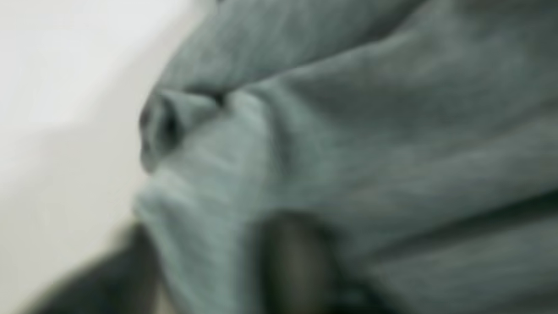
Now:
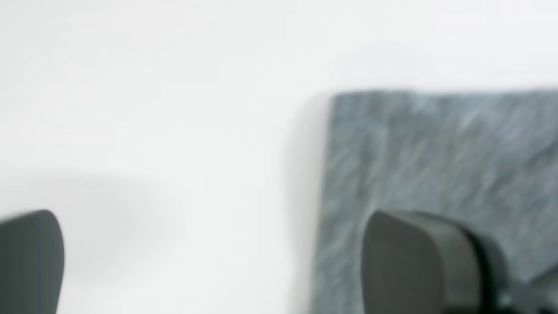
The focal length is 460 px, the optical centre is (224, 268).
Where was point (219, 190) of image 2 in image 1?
out of view
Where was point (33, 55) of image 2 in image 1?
out of view
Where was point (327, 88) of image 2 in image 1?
out of view
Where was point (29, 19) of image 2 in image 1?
out of view
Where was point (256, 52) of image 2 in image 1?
out of view
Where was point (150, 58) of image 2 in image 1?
out of view
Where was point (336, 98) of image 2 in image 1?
out of view
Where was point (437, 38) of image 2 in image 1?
out of view
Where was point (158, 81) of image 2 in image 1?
out of view
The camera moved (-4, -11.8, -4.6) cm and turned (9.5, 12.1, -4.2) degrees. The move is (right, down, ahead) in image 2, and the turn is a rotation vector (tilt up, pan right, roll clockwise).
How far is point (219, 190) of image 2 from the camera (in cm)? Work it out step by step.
In image 1: out of view, so can't triangulate
Estimated depth ≈ 18.2 cm
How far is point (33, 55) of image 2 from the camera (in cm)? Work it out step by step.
In image 1: out of view, so can't triangulate
Estimated depth ≈ 18.3 cm
